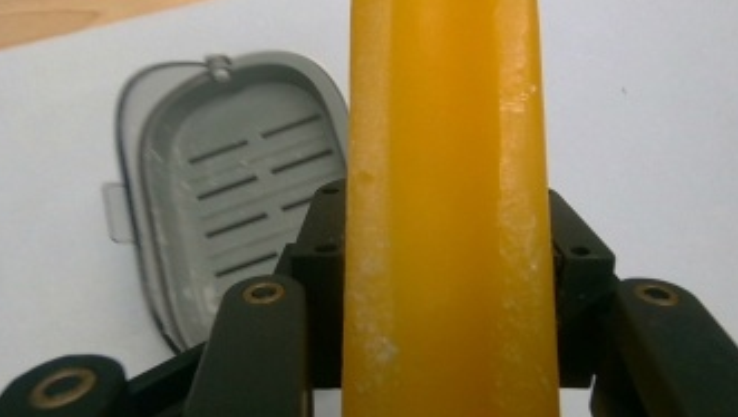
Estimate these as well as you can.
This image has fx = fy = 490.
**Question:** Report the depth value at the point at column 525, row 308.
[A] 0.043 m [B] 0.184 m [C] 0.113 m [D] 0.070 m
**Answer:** D

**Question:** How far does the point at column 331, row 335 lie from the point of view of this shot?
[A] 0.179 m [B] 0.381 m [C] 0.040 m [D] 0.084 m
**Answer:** D

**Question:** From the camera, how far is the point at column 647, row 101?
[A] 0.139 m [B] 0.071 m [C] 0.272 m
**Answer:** C

